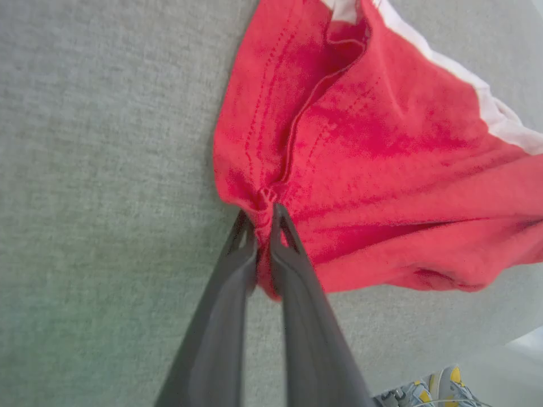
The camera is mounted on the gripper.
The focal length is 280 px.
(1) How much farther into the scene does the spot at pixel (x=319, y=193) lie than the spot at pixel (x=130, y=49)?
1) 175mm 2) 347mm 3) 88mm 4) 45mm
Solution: 4) 45mm
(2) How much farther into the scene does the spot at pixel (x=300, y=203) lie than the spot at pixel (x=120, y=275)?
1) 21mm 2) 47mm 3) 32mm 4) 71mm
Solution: 3) 32mm
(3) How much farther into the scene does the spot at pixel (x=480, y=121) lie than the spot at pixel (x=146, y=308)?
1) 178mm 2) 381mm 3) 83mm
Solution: 3) 83mm
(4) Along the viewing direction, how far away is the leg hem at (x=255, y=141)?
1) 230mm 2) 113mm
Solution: 2) 113mm
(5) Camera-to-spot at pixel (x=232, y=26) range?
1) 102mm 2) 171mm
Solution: 1) 102mm
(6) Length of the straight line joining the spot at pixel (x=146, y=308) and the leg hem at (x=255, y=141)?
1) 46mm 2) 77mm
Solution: 2) 77mm
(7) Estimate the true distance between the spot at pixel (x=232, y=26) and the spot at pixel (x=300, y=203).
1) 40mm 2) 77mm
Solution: 2) 77mm
